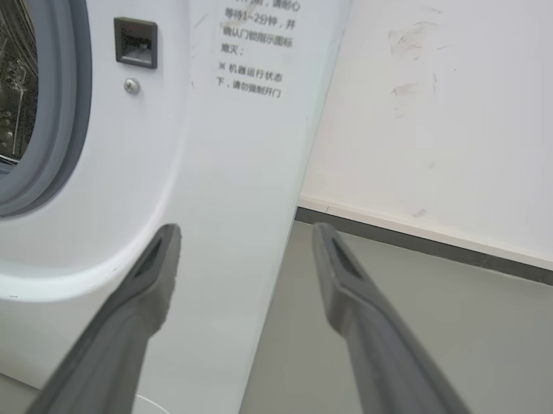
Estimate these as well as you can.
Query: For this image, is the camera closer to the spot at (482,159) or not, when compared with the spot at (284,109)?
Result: No.
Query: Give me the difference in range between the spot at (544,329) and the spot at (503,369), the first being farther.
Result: Roughly 105mm.
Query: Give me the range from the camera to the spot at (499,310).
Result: Roughly 760mm.
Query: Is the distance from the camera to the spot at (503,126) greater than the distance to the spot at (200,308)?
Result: Yes.
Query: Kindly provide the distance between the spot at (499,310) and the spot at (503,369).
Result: Roughly 162mm.
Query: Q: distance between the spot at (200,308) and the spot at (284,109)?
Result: Roughly 158mm.
